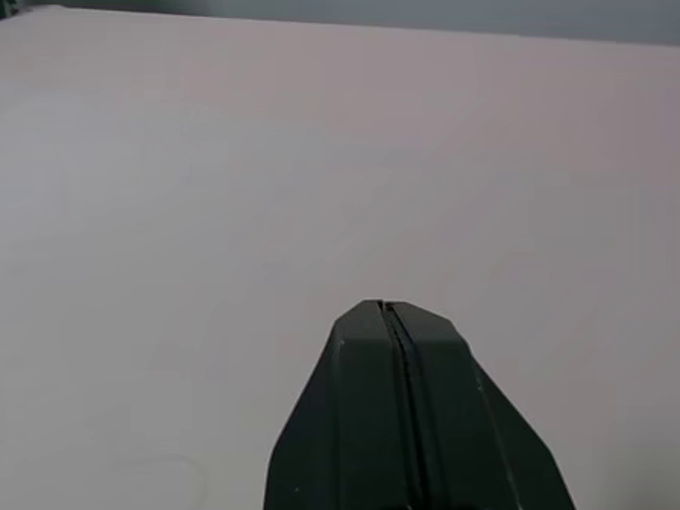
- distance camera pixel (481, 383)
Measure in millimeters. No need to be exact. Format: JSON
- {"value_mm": 73}
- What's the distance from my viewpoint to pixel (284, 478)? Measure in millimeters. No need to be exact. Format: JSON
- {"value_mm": 63}
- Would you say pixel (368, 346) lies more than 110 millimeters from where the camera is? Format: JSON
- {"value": false}
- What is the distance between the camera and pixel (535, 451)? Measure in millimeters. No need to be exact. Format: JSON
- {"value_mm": 67}
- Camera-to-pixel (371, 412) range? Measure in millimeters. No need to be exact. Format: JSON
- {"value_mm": 66}
